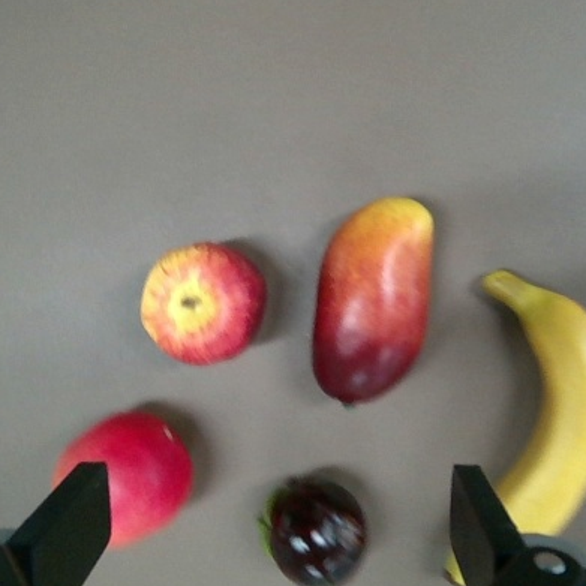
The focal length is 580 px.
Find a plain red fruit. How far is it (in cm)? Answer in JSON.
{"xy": [132, 477], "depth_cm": 32.7}
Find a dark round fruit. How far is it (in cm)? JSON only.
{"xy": [315, 531], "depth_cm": 32.8}
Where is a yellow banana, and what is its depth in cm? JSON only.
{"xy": [567, 418], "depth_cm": 32.6}
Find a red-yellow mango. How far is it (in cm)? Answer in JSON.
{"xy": [372, 298], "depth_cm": 31.3}
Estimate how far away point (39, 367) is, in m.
0.393
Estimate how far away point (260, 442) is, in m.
0.381
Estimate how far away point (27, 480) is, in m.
0.398
